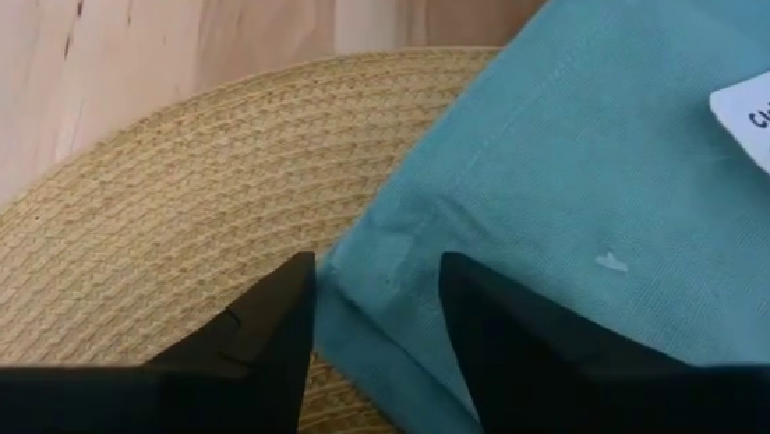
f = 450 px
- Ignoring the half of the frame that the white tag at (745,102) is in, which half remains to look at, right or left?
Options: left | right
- left
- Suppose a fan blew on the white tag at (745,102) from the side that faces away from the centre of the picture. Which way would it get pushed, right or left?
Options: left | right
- left
